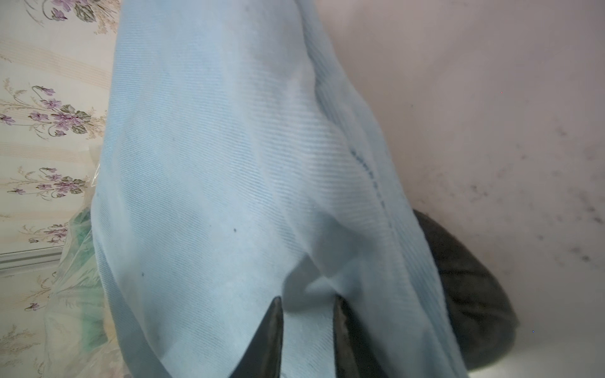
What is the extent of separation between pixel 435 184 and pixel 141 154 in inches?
7.24

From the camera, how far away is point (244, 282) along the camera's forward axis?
0.364ft

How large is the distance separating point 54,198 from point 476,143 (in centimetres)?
86.4

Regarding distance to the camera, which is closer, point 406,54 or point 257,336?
point 257,336

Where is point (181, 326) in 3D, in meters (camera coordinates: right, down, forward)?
(-0.082, 0.086, 0.141)

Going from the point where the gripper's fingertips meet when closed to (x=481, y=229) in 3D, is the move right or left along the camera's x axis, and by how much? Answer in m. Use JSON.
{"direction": "right", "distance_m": 0.073}

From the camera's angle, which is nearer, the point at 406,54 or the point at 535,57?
the point at 535,57

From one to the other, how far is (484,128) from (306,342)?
0.386ft

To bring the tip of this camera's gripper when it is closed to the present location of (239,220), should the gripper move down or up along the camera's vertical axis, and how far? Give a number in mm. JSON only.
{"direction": "up", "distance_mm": 36}

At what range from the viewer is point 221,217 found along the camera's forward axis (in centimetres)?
11.1

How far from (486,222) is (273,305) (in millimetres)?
93

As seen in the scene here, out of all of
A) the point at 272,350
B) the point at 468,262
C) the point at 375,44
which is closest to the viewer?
the point at 272,350

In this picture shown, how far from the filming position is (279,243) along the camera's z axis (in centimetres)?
9.8

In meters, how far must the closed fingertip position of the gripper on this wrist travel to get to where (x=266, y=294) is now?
0.02

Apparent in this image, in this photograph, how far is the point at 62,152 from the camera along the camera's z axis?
0.48 m

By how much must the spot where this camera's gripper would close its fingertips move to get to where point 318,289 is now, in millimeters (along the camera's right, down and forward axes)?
(6, -8, 0)

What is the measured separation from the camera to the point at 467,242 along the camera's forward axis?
3.62 inches

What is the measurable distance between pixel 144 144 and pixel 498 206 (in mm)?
202

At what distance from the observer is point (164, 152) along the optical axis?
0.439 ft

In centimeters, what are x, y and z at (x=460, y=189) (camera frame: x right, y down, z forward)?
(6.8, 0.1, 9.3)

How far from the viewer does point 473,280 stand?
3.37 inches

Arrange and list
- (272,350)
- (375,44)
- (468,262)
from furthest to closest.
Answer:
(375,44) → (468,262) → (272,350)

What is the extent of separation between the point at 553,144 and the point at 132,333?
28.0 cm

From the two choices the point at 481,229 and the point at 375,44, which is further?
the point at 375,44

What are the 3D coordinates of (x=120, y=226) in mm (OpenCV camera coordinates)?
(-151, 30, 174)

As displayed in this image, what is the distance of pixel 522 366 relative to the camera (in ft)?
0.27

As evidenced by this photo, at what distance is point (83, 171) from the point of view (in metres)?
0.53
